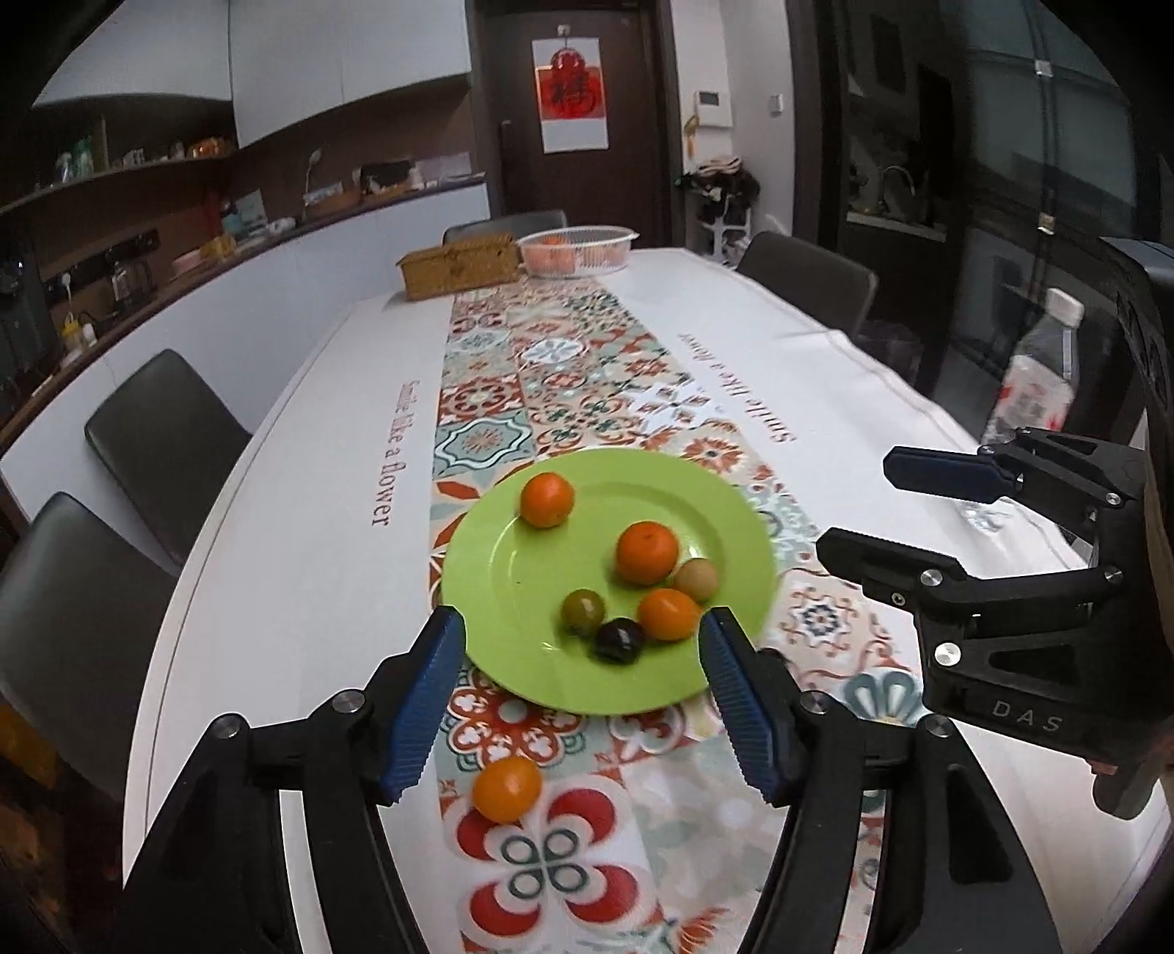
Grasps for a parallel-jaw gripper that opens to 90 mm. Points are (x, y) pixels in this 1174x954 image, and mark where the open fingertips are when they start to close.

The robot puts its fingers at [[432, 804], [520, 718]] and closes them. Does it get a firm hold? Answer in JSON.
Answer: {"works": false, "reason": "slips"}

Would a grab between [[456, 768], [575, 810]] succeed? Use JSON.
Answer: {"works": true}

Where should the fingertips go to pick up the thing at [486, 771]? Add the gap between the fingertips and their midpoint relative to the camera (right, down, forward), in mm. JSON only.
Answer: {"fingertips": [[476, 766], [553, 818]], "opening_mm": 51, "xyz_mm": [-36, 152, 196]}

